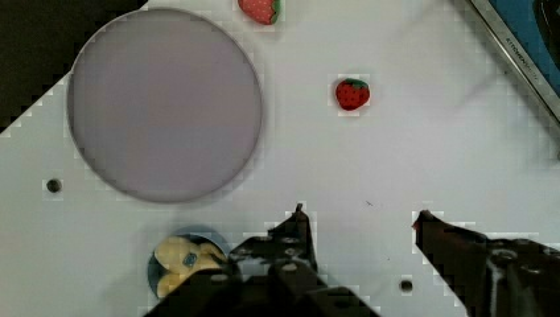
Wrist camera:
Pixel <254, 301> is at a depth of 10 cm.
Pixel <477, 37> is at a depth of 54 cm.
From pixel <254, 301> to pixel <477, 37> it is 54 cm.
